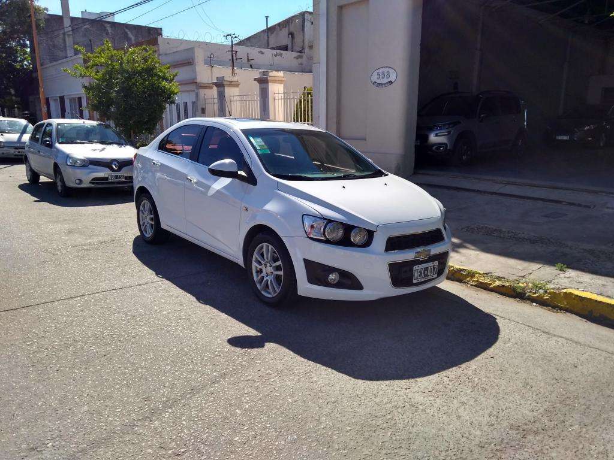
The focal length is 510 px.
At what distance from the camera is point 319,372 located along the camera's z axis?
3662mm

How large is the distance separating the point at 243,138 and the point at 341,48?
7973 mm

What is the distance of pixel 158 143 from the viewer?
6684mm

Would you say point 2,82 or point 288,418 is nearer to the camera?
point 288,418

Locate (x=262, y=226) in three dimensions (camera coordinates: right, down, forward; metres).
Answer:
(-0.42, -0.04, 4.75)

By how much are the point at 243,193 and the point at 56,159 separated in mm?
7244

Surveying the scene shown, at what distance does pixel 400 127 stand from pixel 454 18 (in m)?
6.88

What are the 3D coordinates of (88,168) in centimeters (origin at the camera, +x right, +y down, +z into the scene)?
(-434, -123, 1013)

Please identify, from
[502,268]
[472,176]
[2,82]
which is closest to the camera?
[502,268]

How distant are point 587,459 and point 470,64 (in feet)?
53.0

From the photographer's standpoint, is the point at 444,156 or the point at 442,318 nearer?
the point at 442,318

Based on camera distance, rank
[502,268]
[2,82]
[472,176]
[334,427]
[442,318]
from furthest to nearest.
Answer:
[2,82] > [472,176] > [502,268] > [442,318] > [334,427]

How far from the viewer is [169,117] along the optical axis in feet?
71.8

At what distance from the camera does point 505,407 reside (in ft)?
10.7

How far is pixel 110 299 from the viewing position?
498cm

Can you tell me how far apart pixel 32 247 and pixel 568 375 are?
254 inches

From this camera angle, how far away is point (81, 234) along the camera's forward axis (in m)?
7.54

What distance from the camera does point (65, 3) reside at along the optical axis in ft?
118

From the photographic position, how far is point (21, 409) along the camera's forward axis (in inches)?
125

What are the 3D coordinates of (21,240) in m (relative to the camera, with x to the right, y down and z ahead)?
(-4.02, 0.15, 7.17)

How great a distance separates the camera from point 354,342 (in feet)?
13.5

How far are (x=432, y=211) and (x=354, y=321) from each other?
1263mm

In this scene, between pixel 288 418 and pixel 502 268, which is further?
pixel 502 268
